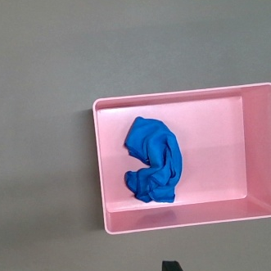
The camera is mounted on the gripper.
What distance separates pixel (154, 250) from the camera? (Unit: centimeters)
67.2 cm
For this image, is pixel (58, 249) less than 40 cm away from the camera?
no
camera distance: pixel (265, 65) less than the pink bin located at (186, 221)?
no
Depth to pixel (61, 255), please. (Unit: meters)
0.641 m
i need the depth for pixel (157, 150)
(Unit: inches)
24.3 in
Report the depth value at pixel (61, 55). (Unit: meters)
0.621 m
